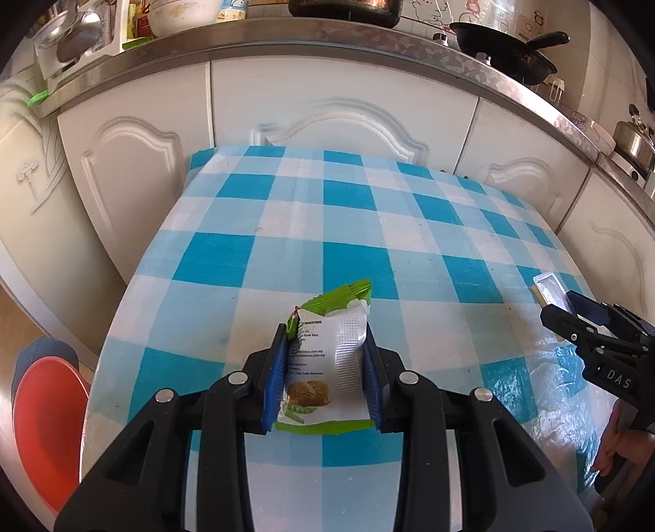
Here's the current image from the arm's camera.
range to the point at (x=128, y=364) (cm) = 11.4
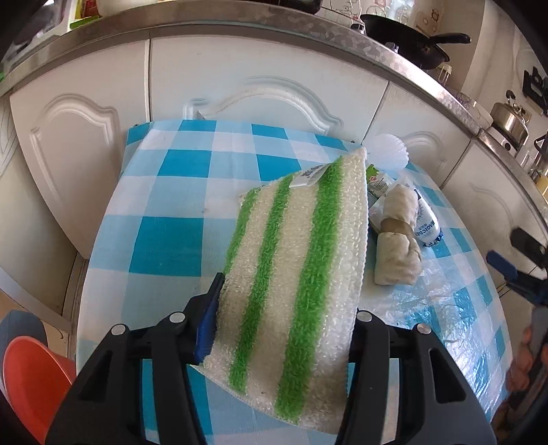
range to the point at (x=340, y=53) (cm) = 23.7
